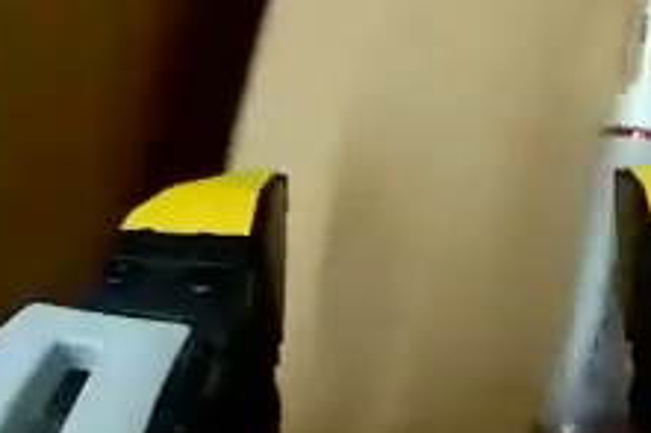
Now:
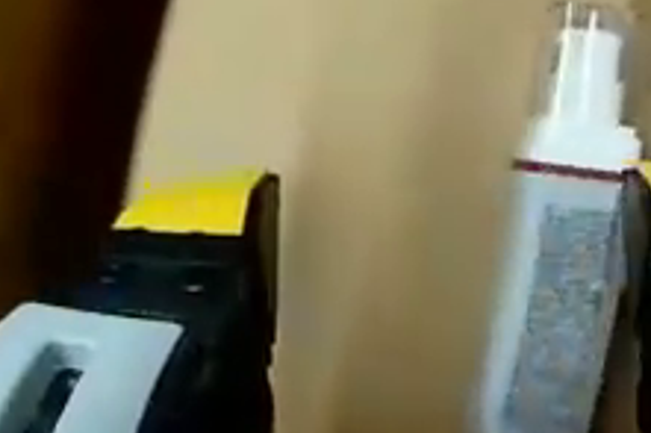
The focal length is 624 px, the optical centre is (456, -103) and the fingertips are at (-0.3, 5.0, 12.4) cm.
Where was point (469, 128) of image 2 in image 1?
[561, 98]
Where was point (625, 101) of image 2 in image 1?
out of view
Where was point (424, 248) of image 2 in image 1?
[512, 216]
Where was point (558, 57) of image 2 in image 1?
[646, 26]
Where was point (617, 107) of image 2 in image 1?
out of view
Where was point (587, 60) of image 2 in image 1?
out of view
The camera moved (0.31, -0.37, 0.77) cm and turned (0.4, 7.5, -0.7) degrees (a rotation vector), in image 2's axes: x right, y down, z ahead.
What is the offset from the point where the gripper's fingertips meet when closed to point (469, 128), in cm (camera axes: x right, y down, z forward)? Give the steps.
In image 1: (561, 98)
Lens distortion: small
Corrected for the turn = (561, 98) rotated by (-0.4, -7.5, 0.7) degrees = (476, 101)
Shift in y = 101 - 128 = -27 px
Pixels from centre = 101 - (-103) = 204 px
Depth = (focal length · move down - pixels from centre · move ahead) / shift = (624 · (-0.37) - 204 · 0.77) / (-27) = (-230.88 - 157.08) / (-27) = -387.96 / (-27) = 14.4 cm
Right of the camera ≈ 0.3 cm
Down from the camera ≈ 5.6 cm
From the fingertips = (right, down, depth) - fingertips = (0.3, 5.6, 14.4) - (-0.3, 5.0, 12.4) = (0.6, 0.6, 2.0) cm
Is that point where the fingertips would close? no
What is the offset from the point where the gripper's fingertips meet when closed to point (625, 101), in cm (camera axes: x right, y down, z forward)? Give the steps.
In image 1: out of view, so can't triangulate
Depth ≈ 16.0 cm
Right of the camera ≈ 4.7 cm
Down from the camera ≈ 5.6 cm
From the fingertips = (right, down, depth) - fingertips = (4.7, 5.6, 16.0) - (-0.3, 5.0, 12.4) = (5.0, 0.6, 3.6) cm
Is that point where the fingertips would close? no
